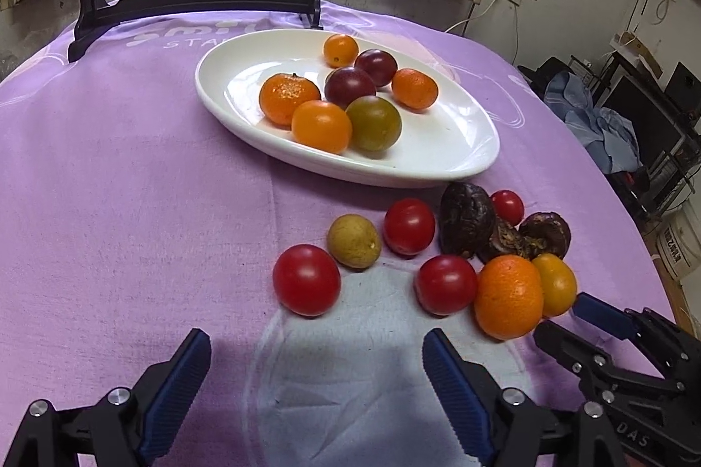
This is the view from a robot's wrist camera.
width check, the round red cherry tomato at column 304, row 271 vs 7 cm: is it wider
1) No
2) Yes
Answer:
1
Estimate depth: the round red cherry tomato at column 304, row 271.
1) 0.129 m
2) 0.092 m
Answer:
1
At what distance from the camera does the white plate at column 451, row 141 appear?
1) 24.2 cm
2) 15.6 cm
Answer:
1
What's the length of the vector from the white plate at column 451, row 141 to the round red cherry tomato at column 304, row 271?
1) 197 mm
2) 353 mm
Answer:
1
